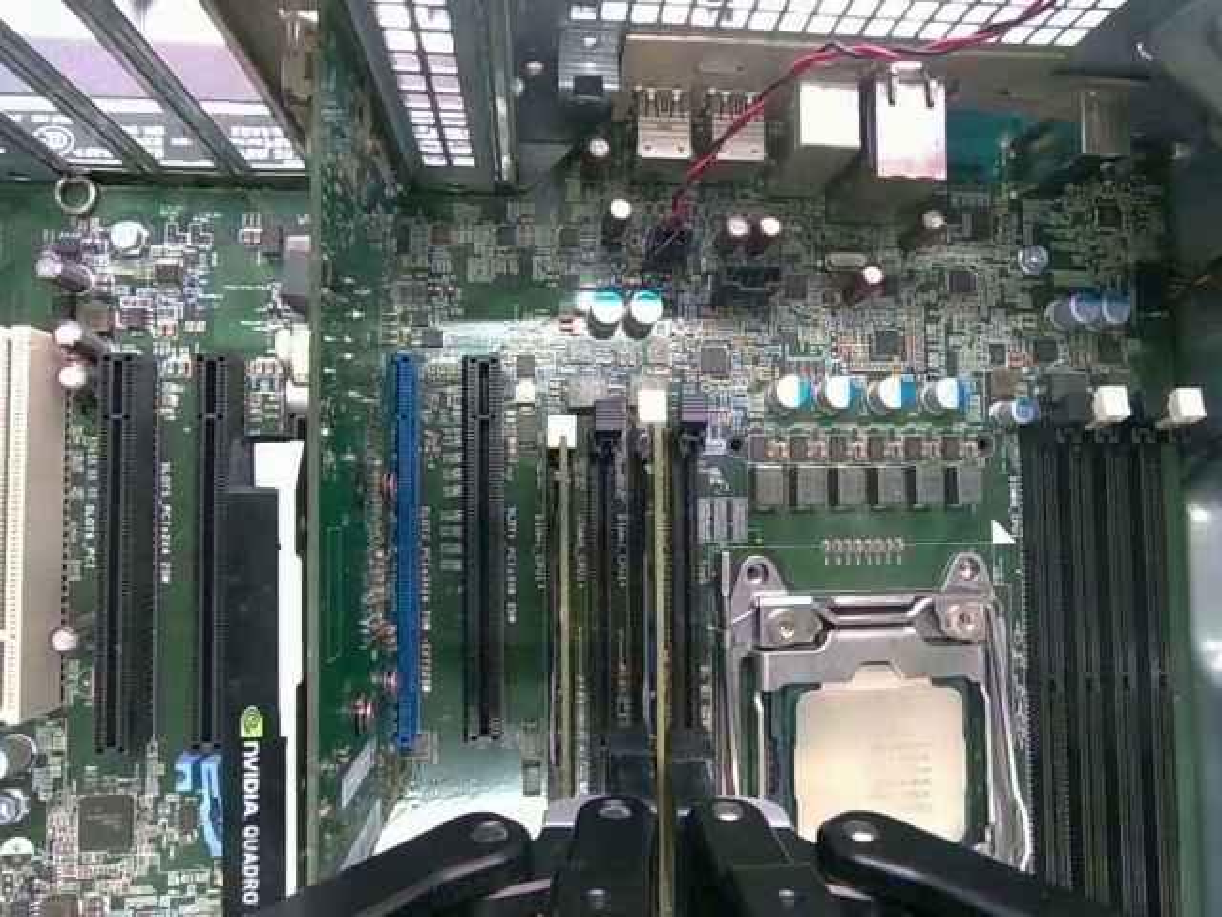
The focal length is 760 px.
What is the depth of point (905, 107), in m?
0.169
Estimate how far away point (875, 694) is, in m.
0.185
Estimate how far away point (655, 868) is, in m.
0.101
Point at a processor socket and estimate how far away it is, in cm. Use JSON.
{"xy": [881, 726], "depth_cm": 18.4}
